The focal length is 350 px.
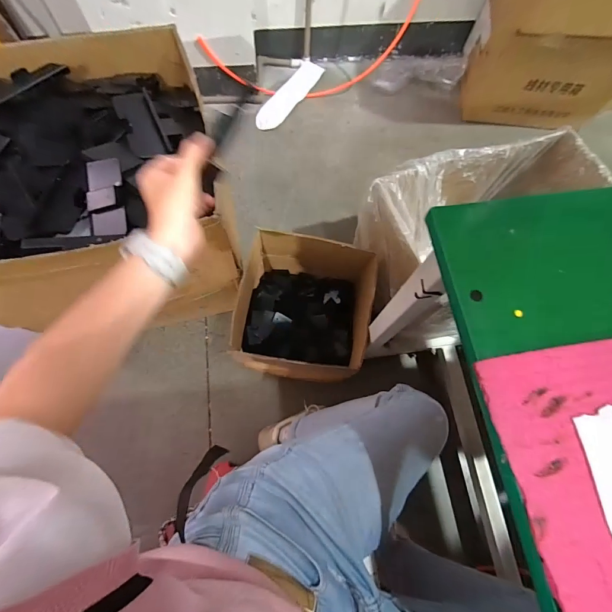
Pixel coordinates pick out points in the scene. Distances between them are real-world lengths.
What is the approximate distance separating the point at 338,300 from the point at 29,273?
781mm

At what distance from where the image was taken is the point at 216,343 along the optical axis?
3.640 ft

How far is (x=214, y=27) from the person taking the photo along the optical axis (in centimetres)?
118.0

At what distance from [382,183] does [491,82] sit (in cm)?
89.6

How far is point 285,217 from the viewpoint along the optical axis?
4.045ft

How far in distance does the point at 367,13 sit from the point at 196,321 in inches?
51.84

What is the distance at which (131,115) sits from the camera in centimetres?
71.6

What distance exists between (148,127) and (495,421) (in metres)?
0.803

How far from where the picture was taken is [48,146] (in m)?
0.665

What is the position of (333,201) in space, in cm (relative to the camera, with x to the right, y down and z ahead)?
(10.2, -38.6, 128.0)

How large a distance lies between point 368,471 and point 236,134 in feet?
4.100

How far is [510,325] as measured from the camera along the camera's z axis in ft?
1.047

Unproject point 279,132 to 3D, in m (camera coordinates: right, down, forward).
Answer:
(-0.103, -0.680, 1.362)

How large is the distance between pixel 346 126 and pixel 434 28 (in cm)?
54.6

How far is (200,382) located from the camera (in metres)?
1.053

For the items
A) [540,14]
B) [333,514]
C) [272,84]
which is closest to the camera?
[333,514]

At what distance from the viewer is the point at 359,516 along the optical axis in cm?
47.2

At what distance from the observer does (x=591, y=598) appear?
243mm

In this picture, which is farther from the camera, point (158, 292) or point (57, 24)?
point (57, 24)

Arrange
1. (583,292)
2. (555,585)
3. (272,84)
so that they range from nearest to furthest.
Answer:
(555,585) → (583,292) → (272,84)

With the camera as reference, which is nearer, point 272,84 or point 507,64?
point 507,64

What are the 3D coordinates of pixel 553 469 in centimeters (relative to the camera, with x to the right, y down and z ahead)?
(19.5, 12.9, 27.4)

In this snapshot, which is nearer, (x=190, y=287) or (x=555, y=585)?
(x=555, y=585)
